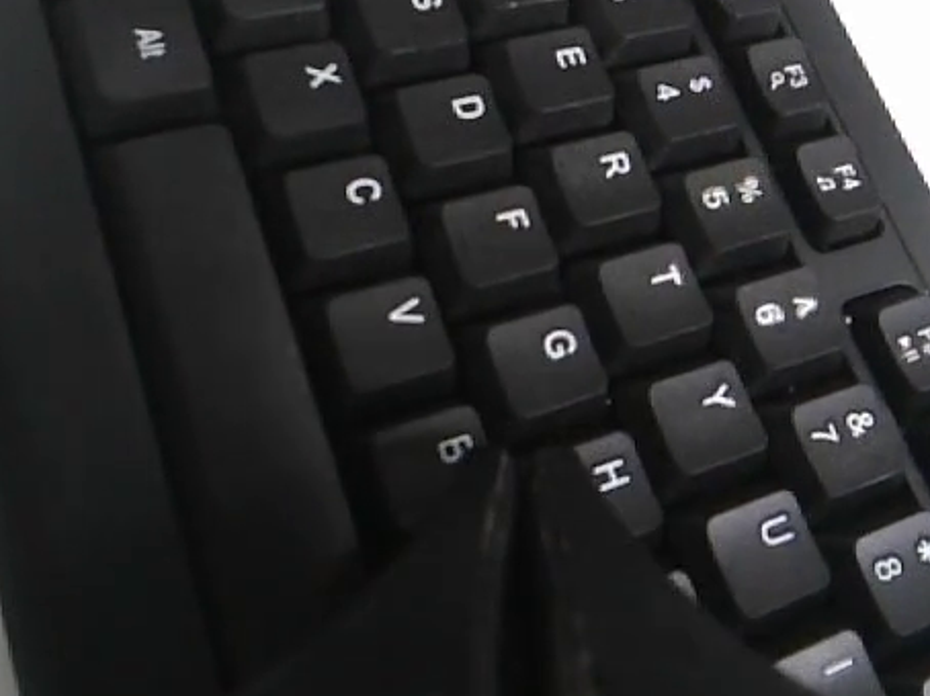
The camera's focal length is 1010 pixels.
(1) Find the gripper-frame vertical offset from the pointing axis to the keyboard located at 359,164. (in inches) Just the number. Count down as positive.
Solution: -1.6
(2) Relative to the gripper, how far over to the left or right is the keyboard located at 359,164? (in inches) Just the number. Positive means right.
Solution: -0.9
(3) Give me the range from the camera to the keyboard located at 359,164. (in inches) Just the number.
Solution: 5.6
